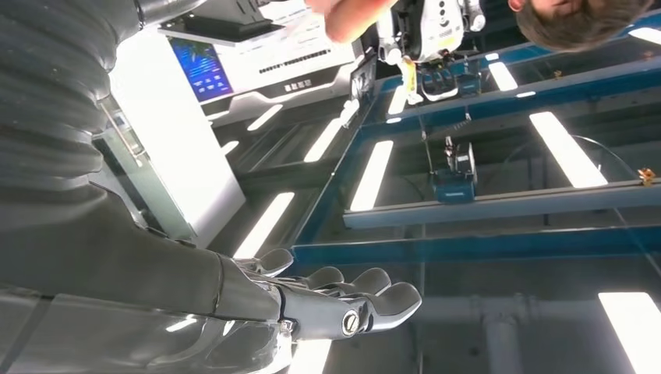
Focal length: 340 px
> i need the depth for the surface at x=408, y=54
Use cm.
190.7
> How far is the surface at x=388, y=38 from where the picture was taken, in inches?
74.1
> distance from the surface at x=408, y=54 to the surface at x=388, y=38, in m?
0.144
